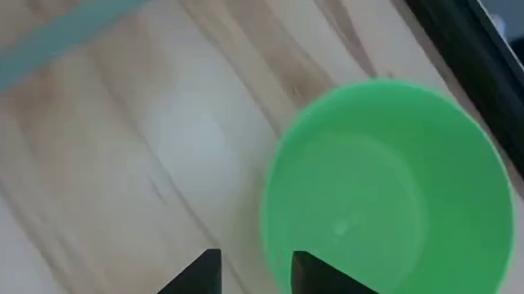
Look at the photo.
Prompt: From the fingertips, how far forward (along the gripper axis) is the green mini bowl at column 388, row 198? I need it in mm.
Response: 102

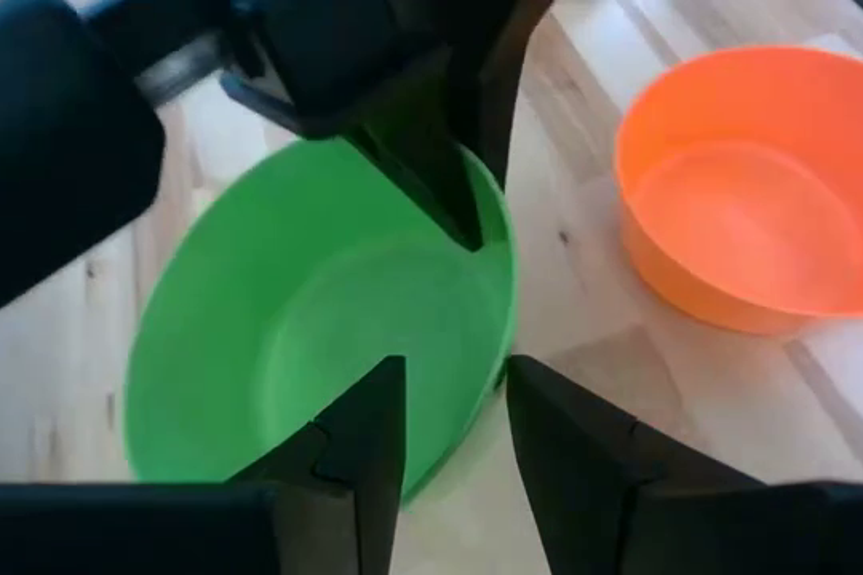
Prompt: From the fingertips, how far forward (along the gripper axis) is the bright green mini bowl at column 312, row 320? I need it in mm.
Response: 70

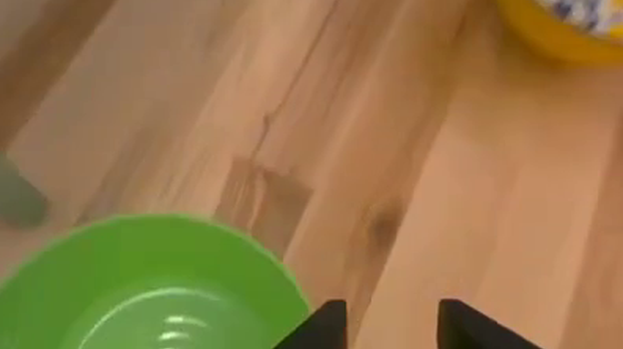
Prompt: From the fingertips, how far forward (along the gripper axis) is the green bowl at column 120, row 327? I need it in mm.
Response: 77

